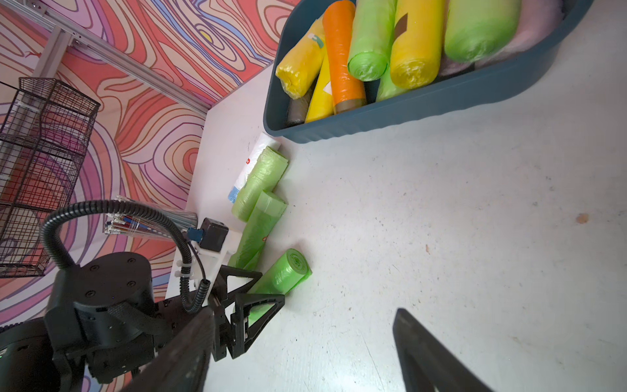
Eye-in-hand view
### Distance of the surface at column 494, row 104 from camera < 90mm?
no

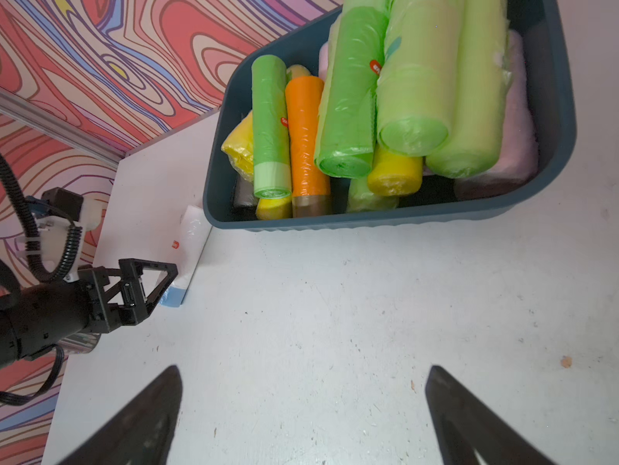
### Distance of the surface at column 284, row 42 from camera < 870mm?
yes

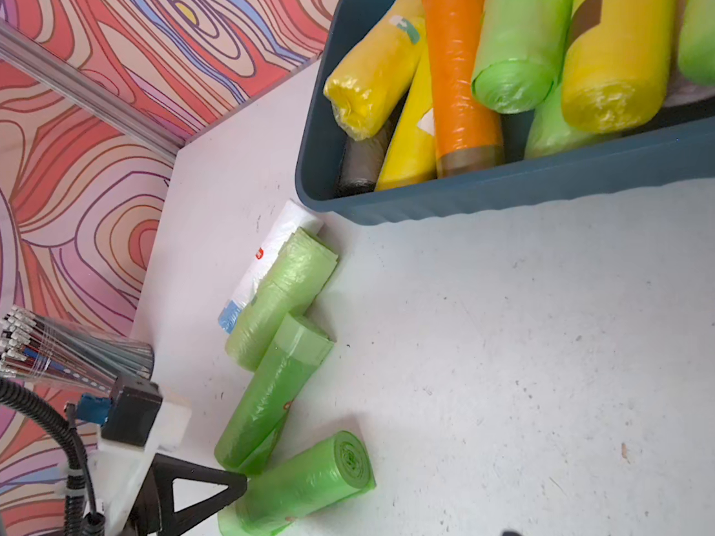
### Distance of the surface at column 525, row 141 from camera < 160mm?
no

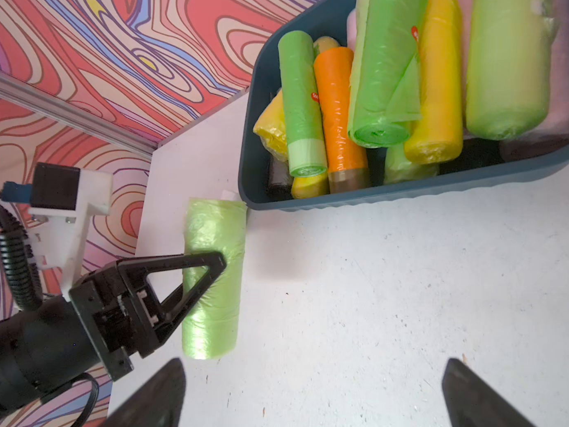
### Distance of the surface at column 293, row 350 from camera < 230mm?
no

